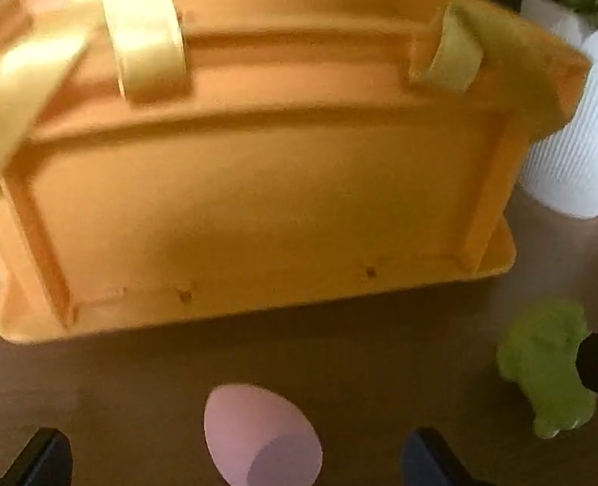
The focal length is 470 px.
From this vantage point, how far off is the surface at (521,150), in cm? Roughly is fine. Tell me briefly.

That's 20 cm.

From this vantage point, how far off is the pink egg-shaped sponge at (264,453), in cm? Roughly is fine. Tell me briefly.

That's 14 cm.

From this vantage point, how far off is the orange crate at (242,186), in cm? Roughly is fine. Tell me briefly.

That's 18 cm.

